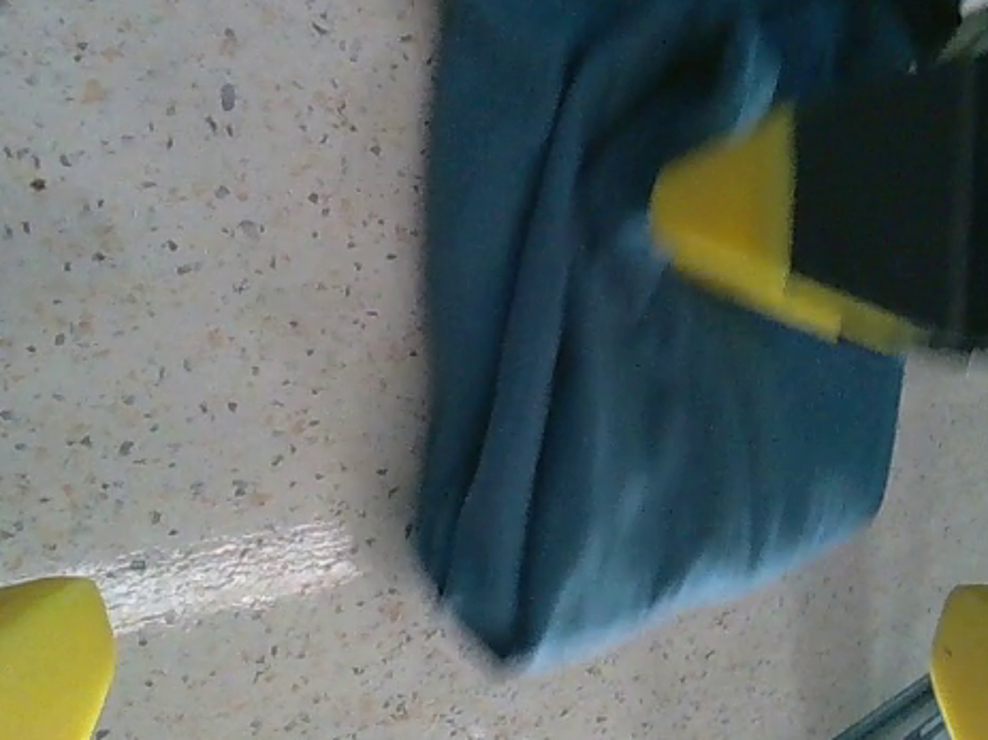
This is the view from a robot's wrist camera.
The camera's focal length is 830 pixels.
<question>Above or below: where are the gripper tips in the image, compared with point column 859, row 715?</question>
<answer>above</answer>
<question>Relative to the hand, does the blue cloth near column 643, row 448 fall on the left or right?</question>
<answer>right</answer>
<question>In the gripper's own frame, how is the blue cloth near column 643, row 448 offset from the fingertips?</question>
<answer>right 3.3 cm; down 6.0 cm; forward 11.7 cm</answer>
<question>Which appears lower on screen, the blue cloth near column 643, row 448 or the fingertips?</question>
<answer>the fingertips</answer>
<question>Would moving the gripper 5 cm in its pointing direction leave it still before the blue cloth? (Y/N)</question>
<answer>Y</answer>
